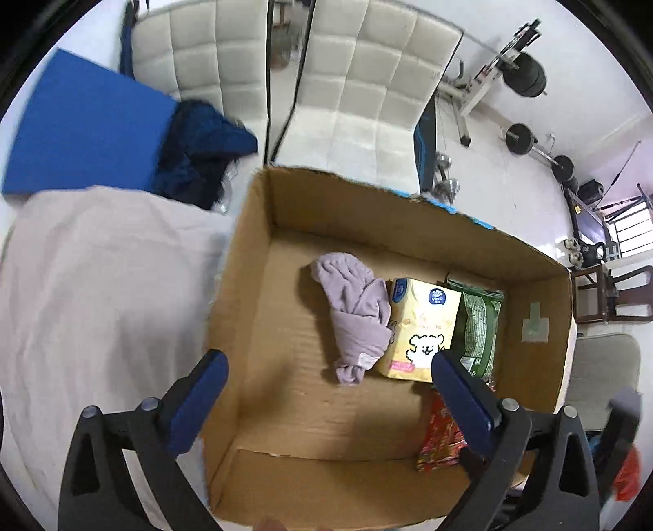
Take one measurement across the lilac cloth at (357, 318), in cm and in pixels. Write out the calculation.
Physical size ≈ 10.6 cm
Edges: (342, 253), (370, 368)
Size in the image = sqrt((370 - 342)^2 + (368 - 253)^2) = 118 px
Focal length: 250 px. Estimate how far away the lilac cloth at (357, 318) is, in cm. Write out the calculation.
Distance from the camera = focal length * physical size / size in the image = 250 * 10.6 / 118 = 22.5 cm
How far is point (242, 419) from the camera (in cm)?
21.7
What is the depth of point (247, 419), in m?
0.217
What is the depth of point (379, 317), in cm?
22.0
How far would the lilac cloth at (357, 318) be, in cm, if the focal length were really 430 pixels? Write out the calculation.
Distance from the camera = focal length * physical size / size in the image = 430 * 10.6 / 118 = 38.6 cm
